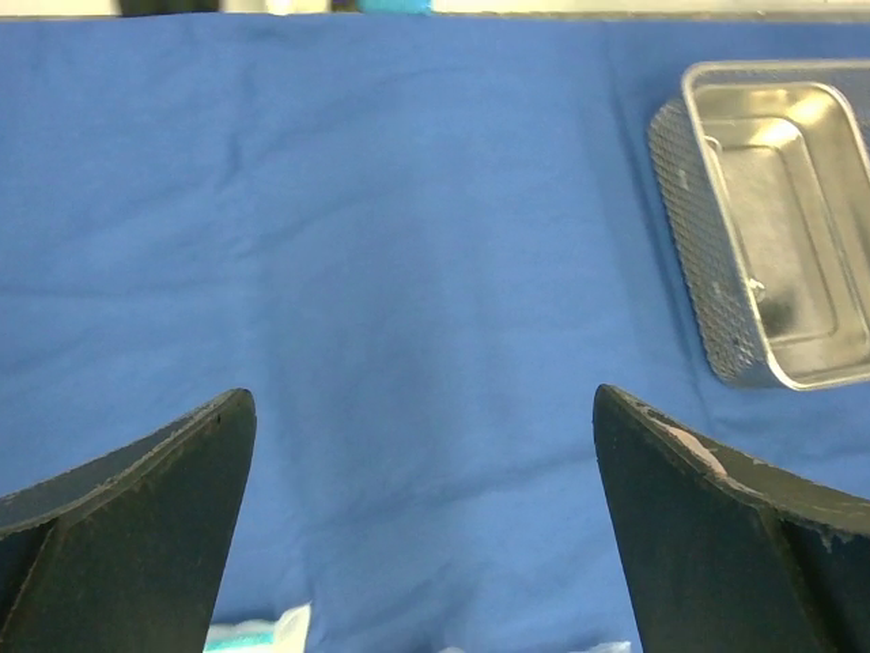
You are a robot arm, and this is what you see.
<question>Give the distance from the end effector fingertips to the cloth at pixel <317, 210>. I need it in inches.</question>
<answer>12 inches.</answer>
